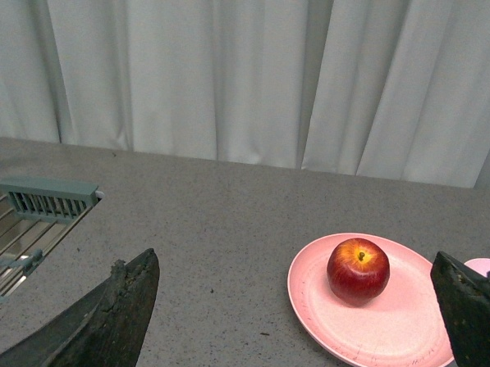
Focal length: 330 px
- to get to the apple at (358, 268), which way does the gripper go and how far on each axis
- 10.9 cm right, then 20.7 cm down, then 23.0 cm forward
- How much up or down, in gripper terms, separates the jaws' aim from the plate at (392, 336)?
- 27.8 cm down
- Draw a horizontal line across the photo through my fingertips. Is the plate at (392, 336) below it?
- yes
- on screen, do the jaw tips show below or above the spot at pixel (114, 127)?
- below
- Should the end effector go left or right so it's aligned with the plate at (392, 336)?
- right
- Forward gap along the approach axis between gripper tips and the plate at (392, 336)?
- roughly 18.5 cm
